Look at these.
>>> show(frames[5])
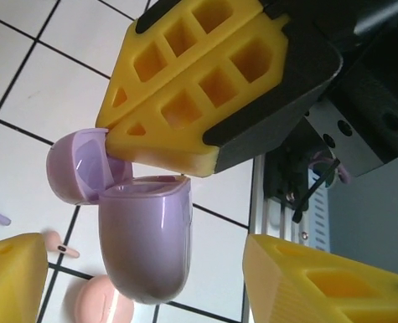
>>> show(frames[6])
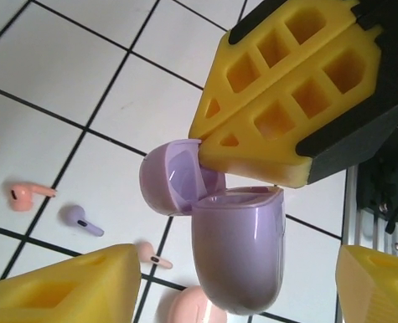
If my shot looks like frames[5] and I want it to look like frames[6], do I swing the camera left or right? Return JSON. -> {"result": "left"}
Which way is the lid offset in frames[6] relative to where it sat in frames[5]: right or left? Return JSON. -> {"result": "right"}
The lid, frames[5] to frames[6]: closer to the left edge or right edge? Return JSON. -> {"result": "right edge"}
